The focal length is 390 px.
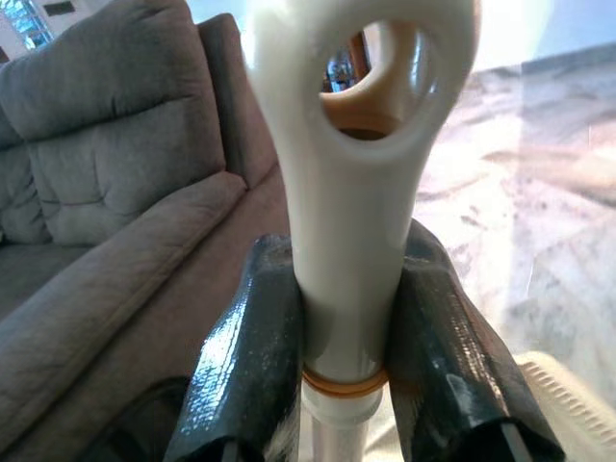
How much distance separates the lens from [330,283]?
0.225 feet

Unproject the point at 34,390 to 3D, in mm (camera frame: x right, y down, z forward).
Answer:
(-367, 213, 517)

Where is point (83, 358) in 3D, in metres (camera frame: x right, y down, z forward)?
(-0.335, 0.189, 0.571)

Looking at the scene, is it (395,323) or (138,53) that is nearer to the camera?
(395,323)

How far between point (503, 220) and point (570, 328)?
44.9cm

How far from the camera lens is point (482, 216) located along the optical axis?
4.260 feet

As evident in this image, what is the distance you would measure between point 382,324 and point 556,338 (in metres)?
0.976

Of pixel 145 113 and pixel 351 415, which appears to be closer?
pixel 351 415

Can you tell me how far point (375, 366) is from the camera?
0.277ft

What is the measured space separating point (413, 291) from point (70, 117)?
1.092 meters

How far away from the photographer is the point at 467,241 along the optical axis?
1.224 m

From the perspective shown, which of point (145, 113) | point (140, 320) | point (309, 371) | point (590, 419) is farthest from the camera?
point (145, 113)

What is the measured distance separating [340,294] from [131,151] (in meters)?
0.907

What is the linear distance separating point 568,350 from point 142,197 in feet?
3.230

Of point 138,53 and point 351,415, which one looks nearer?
point 351,415

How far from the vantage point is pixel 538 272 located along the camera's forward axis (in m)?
1.029

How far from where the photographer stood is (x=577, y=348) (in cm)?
83.3

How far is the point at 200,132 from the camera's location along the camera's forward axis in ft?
2.779

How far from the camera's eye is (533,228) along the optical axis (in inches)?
46.22

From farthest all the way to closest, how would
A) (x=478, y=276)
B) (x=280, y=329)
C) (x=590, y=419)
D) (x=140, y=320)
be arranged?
(x=478, y=276)
(x=140, y=320)
(x=590, y=419)
(x=280, y=329)

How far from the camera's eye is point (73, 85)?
876 mm

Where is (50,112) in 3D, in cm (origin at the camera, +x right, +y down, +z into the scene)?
(-64.1, -28.7, 95.8)
